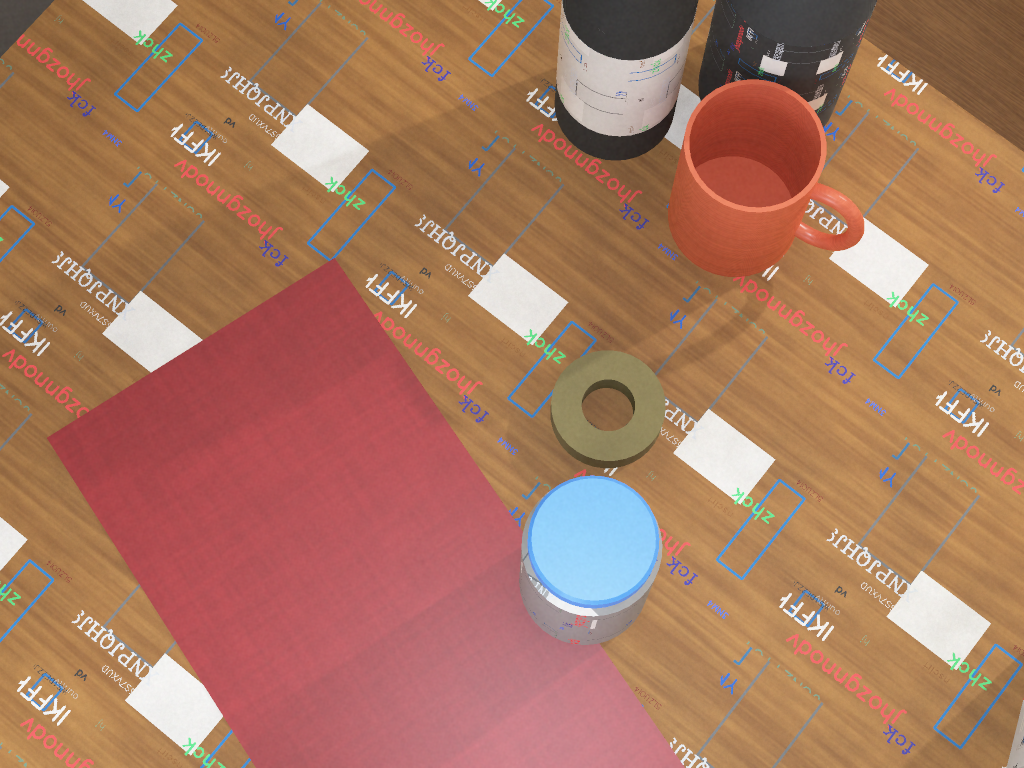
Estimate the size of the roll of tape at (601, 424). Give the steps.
True size ≈ 7.1 cm
Endpoints: (588, 464), (625, 353)
Size in the image = sqrt((625 - 588)^2 + (464 - 353)^2) = 117 px
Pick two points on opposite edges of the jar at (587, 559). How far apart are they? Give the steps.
True size ≈ 7.4 cm
Endpoints: (521, 555), (659, 565)
Size in the image = sqrt((659 - 521)^2 + (565 - 555)^2) = 138 px
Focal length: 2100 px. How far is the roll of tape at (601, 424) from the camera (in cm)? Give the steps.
Depth = focal length * true size / size in the image = 2100 * 7.1 / 117 = 127.4 cm
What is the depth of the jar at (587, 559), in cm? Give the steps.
Depth = focal length * true size / size in the image = 2100 * 7.4 / 138 = 112.6 cm
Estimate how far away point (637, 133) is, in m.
1.277
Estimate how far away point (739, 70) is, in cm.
122.7
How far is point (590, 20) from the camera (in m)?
1.141
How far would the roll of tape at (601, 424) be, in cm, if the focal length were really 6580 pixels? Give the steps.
Depth = focal length * true size / size in the image = 6580 * 7.1 / 117 = 399.3 cm
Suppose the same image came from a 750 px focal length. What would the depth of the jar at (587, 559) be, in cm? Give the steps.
Depth = focal length * true size / size in the image = 750 * 7.4 / 138 = 40.2 cm
